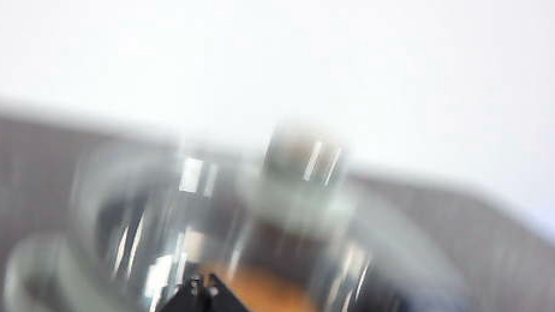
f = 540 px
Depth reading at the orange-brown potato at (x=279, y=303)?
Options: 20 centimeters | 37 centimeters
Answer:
37 centimeters
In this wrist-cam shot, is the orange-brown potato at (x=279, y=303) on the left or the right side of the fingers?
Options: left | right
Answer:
right
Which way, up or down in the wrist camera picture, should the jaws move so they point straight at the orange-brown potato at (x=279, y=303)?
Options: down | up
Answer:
down
